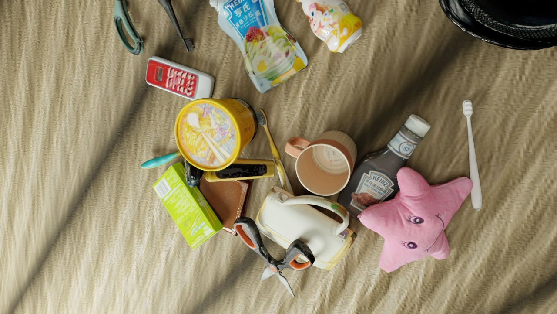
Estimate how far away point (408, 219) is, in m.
0.604
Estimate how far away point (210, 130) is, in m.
0.629
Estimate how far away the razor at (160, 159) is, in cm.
78.8
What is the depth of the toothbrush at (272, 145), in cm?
72.3
